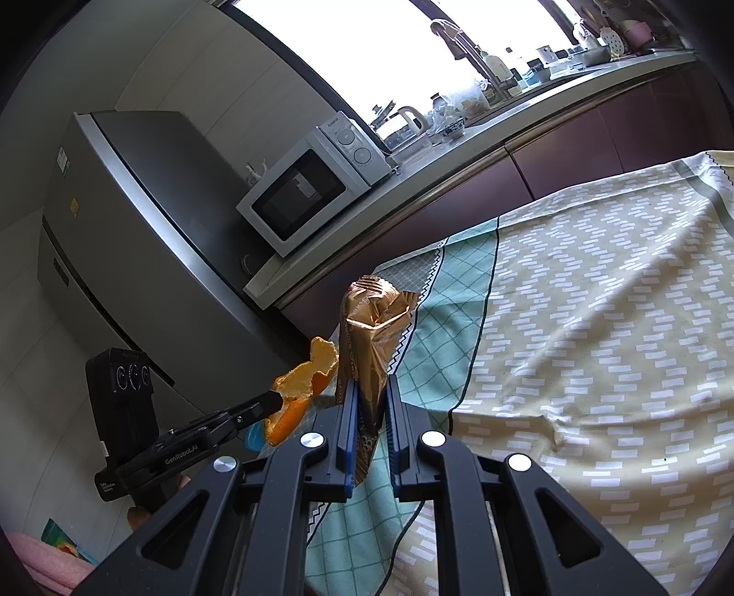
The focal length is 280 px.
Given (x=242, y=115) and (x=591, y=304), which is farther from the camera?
(x=242, y=115)

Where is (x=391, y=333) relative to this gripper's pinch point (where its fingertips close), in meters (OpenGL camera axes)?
(0.009, 0.030, 0.004)

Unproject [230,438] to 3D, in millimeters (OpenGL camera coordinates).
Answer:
(-102, -89, -175)

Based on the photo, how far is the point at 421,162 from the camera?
0.60 meters

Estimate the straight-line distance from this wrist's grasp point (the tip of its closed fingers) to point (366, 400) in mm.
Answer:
19

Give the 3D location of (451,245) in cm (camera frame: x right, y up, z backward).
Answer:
(11.5, 10.2, -37.4)

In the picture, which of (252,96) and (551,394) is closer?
(551,394)

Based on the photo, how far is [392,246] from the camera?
0.64m

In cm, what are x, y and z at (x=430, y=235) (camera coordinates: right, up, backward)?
(14.2, 18.9, -62.1)

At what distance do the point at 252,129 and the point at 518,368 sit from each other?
4.321 feet

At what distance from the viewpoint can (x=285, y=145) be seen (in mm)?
1006

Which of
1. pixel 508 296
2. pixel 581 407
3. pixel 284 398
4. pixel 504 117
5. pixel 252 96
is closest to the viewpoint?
pixel 581 407

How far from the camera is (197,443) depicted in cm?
15.0

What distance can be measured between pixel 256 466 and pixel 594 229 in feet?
1.05

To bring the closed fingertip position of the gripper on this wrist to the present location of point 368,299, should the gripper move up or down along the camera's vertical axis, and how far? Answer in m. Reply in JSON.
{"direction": "up", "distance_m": 0.045}

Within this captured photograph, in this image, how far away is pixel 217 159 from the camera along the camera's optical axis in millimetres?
974

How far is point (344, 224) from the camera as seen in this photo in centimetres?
62.8

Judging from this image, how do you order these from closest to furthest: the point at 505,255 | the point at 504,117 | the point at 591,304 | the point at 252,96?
the point at 591,304, the point at 505,255, the point at 504,117, the point at 252,96

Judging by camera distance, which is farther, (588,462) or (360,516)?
(360,516)

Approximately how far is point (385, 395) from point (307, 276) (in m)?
0.63

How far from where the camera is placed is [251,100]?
0.88 m

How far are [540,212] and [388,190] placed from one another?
38.3 centimetres

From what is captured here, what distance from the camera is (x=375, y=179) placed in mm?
752

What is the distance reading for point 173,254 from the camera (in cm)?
59.0

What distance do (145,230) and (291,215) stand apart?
17.87 inches

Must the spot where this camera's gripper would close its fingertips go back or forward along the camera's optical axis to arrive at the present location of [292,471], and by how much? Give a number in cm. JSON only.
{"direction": "back", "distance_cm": 6.4}

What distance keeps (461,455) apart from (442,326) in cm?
21.0
